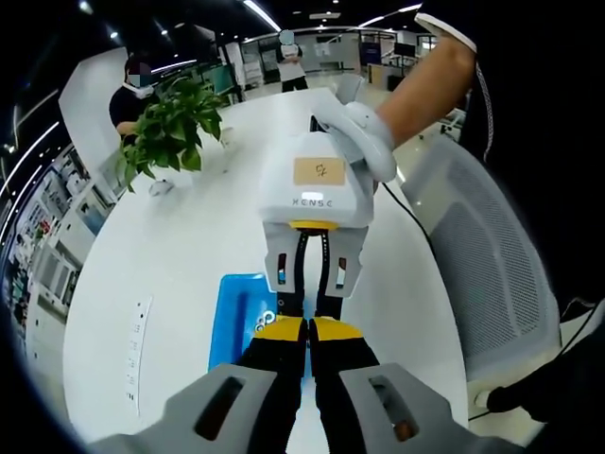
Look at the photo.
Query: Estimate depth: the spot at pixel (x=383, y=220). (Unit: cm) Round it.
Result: 38 centimeters
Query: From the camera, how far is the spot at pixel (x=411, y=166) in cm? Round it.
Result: 171 centimeters
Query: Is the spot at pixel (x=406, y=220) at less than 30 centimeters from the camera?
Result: no
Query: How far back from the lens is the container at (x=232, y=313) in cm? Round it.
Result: 27 centimeters
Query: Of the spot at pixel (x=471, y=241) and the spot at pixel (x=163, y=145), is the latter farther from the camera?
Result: yes
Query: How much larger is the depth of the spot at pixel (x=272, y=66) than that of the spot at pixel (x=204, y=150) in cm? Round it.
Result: 385 centimeters
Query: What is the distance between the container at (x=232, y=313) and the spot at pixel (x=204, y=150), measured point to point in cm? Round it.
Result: 76 centimeters
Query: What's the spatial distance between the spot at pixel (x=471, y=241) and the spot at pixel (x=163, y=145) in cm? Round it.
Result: 73 centimeters
